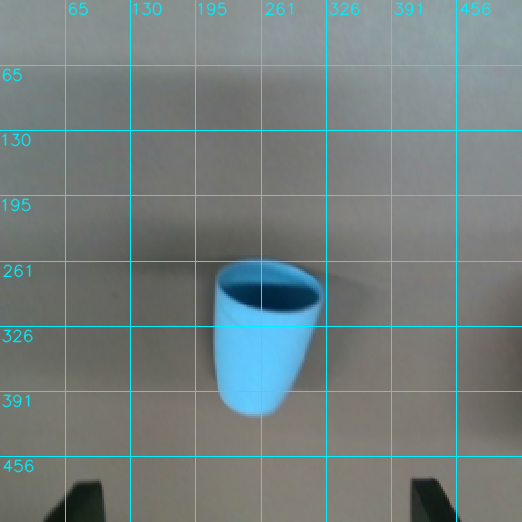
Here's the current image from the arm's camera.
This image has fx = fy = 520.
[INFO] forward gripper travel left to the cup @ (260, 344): 7.8 in.
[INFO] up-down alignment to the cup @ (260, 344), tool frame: Up 0.2 in.
